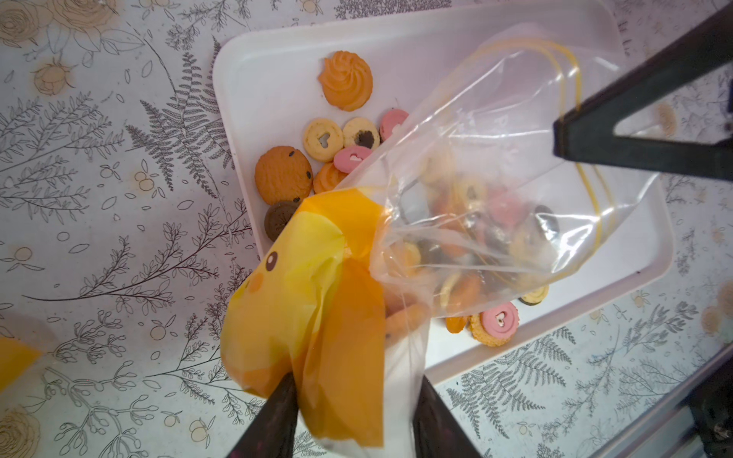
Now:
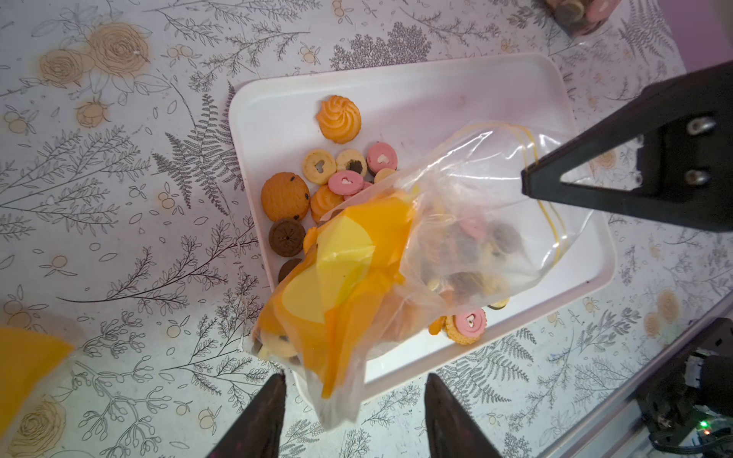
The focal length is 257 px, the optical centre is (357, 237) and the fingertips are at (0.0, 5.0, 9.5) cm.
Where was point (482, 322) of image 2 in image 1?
[514, 321]
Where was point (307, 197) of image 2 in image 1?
[310, 176]
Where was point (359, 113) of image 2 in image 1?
[370, 72]
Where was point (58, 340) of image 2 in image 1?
[26, 344]
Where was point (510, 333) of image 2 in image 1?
[546, 333]
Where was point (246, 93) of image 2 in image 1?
[233, 50]
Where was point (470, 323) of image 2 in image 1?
[500, 322]
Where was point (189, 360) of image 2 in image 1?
[177, 365]
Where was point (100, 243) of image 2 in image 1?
[70, 232]
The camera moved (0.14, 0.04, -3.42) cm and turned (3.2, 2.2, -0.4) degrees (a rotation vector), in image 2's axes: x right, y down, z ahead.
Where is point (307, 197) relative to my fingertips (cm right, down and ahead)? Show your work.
In image 1: (310, 176)
Lens distortion: small
Without the rotation = (310, 176) rotated by (-3.2, -2.2, 0.4) degrees = (301, 190)
Parallax in y = 190 - 197 = -7 px, too small to triangulate
Depth ≈ 22.3 cm
Right of the camera ≈ -4.3 cm
Down from the camera ≈ -3.3 cm
From the fingertips = (right, down, depth) - fingertips = (-4.3, -3.3, 22.3) - (0.0, 5.0, 9.5) = (-4.3, -8.3, 12.8) cm
Would closing now pinch that exact spot? no
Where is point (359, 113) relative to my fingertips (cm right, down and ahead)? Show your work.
In image 1: (370, 72)
Lens distortion: small
Without the rotation = (370, 72) rotated by (-3.2, -2.2, 0.4) degrees = (361, 92)
Parallax in y = 92 - 113 = -21 px
Pixels from centre = 92 - 237 = -145 px
Depth = (focal length * move down - pixels from centre * move ahead) / parallax = (257 * 0.04 - (-145) * (-3.42)) / (-21) = (10.28 - 495.9) / (-21) = -485.62 / (-21) = 23.1 cm
Right of the camera ≈ 0.2 cm
Down from the camera ≈ -10.5 cm
From the fingertips = (right, down, depth) - fingertips = (0.2, -10.5, 23.1) - (0.0, 5.0, 9.5) = (0.2, -15.5, 13.6) cm
Would closing now pinch that exact spot? no
